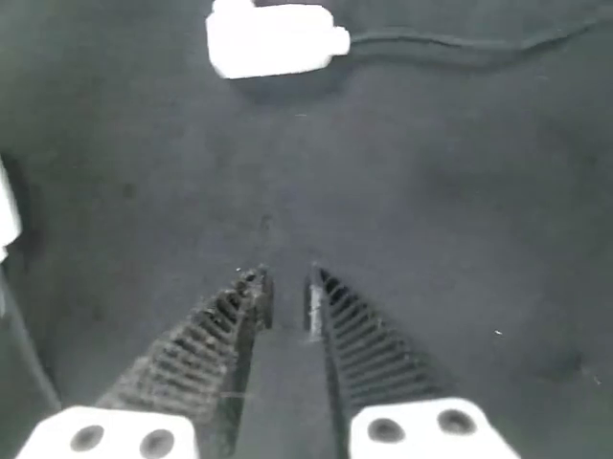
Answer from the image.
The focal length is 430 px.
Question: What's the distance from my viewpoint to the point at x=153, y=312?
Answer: Roughly 224 mm from the viewpoint.

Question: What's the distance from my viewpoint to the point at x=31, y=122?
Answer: Roughly 207 mm from the viewpoint.

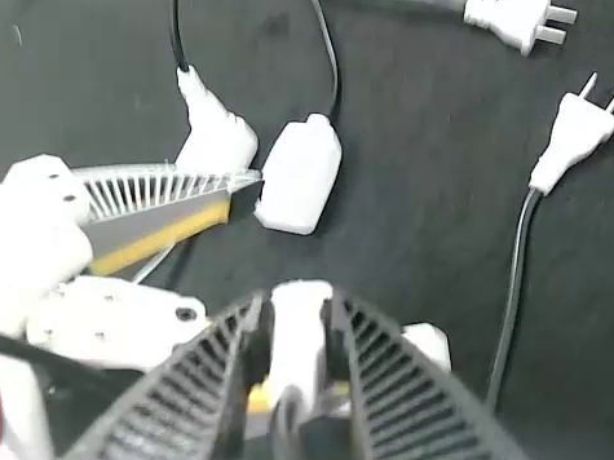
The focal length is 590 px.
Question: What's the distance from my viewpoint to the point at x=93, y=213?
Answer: Roughly 192 mm from the viewpoint.

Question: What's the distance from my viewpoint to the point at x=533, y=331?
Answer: Roughly 231 mm from the viewpoint.

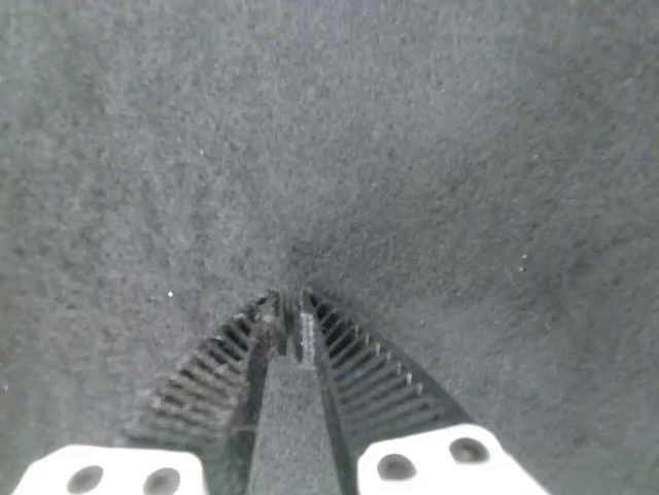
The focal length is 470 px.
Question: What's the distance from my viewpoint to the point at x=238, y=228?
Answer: Roughly 121 mm from the viewpoint.

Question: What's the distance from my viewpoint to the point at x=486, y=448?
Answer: Roughly 75 mm from the viewpoint.

